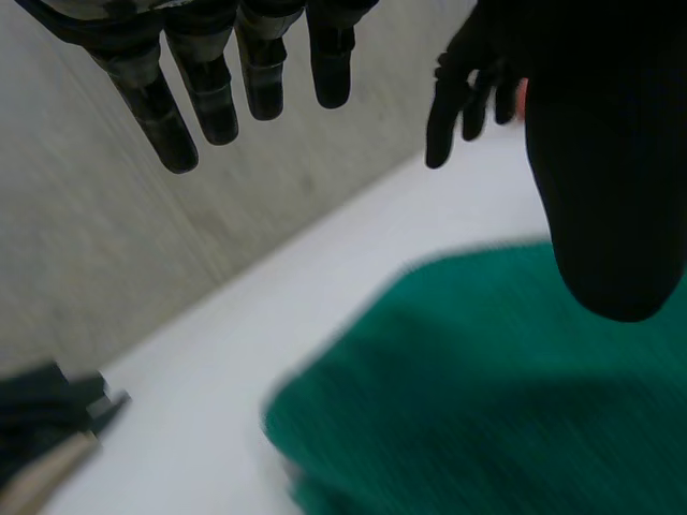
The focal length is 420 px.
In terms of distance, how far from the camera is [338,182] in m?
0.765

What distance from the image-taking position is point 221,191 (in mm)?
668

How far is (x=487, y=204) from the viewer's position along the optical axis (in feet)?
1.395

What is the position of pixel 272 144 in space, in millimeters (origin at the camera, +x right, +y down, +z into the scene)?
(-121, -195, 701)

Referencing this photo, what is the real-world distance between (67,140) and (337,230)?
389 millimetres

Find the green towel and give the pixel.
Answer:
[506, 397]

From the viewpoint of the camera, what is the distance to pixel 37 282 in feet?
1.842

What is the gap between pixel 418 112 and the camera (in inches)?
32.92

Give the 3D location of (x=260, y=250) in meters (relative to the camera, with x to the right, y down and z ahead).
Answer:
(-0.141, -0.018, 0.706)

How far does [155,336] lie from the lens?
2.056ft

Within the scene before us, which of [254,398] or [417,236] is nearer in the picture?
[254,398]

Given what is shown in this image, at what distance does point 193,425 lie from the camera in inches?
12.89

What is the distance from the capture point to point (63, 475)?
1.111 feet

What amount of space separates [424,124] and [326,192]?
0.855 ft

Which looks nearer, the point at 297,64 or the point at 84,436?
the point at 84,436

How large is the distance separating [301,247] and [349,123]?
0.264 metres

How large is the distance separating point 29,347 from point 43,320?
39 mm

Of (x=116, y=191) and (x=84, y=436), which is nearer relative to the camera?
(x=84, y=436)
